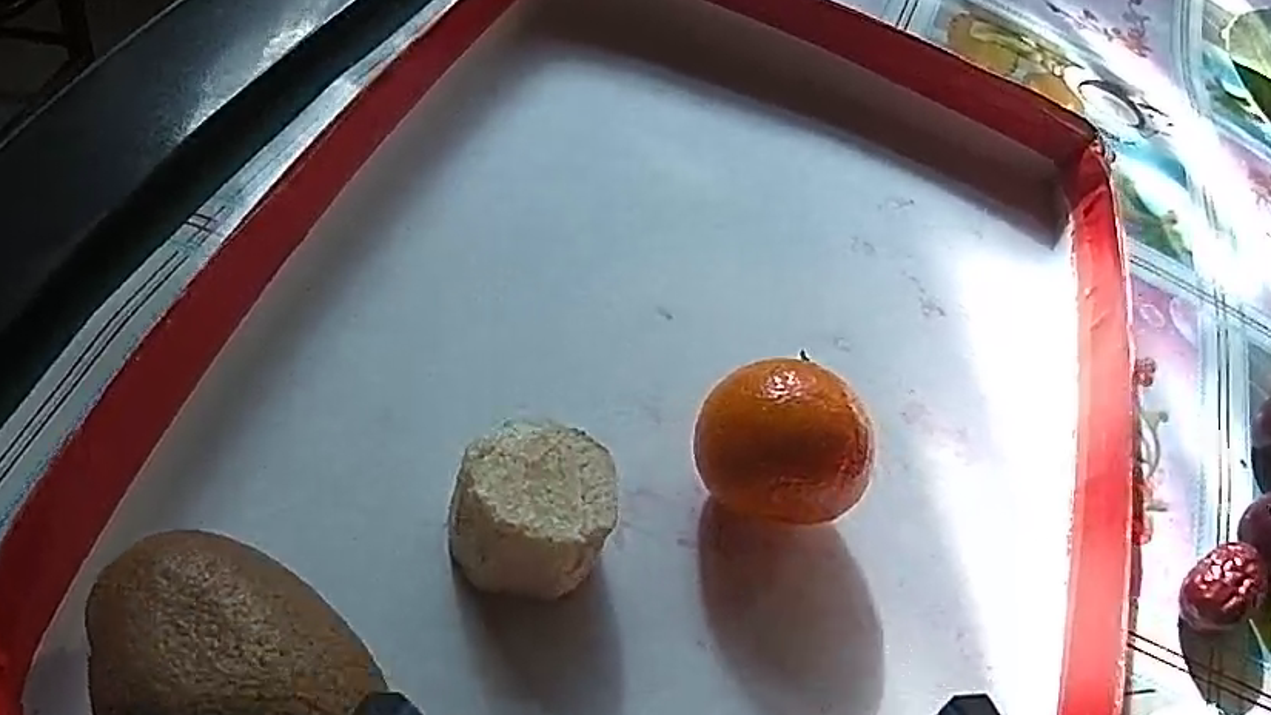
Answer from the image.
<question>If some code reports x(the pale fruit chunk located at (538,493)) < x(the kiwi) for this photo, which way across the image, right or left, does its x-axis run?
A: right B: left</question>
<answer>B: left</answer>
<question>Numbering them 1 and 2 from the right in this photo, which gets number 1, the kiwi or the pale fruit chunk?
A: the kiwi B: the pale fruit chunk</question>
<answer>B: the pale fruit chunk</answer>
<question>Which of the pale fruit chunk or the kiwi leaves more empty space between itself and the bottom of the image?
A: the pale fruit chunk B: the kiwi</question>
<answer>A: the pale fruit chunk</answer>
